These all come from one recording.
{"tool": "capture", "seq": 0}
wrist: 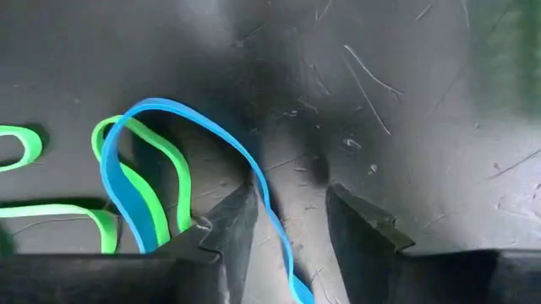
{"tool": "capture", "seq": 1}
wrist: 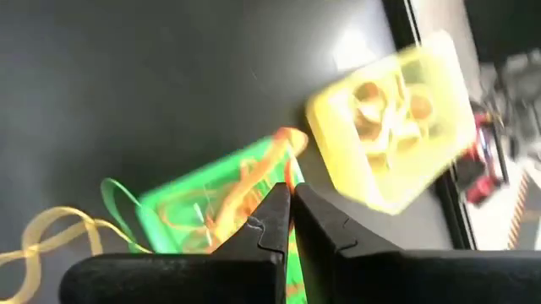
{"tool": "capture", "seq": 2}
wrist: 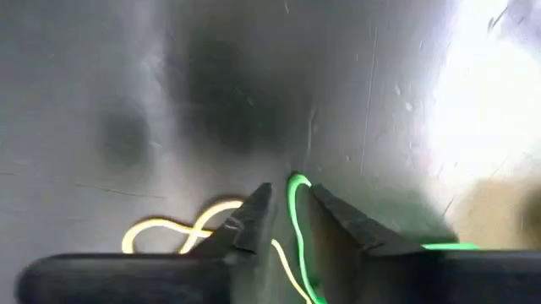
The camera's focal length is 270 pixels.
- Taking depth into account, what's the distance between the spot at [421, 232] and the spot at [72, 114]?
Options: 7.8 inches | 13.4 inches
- 7.8 inches
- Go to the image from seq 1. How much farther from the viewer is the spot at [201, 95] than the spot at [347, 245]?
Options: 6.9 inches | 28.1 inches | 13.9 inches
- 6.9 inches
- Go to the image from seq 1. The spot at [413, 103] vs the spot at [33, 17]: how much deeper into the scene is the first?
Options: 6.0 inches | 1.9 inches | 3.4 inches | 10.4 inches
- 6.0 inches
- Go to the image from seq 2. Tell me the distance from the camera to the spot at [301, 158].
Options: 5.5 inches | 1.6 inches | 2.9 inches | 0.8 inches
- 5.5 inches
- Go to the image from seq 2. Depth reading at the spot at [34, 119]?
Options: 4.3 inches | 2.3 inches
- 4.3 inches
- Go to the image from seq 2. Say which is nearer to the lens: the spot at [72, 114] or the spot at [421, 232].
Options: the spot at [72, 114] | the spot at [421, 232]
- the spot at [72, 114]
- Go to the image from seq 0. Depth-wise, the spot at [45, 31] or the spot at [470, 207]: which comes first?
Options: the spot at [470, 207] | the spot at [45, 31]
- the spot at [45, 31]
